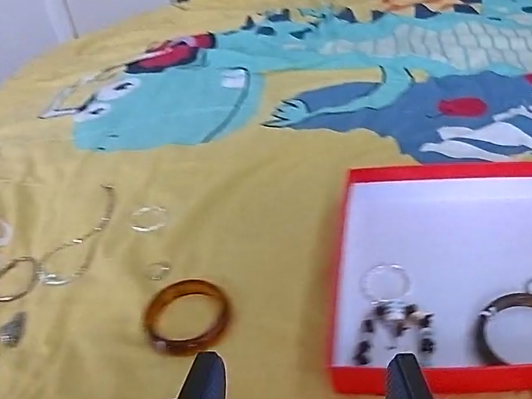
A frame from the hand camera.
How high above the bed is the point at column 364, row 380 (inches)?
0.6 inches
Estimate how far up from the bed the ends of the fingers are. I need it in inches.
6.9 inches
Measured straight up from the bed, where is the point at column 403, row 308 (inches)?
0.0 inches
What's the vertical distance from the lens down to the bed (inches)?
11.4 inches
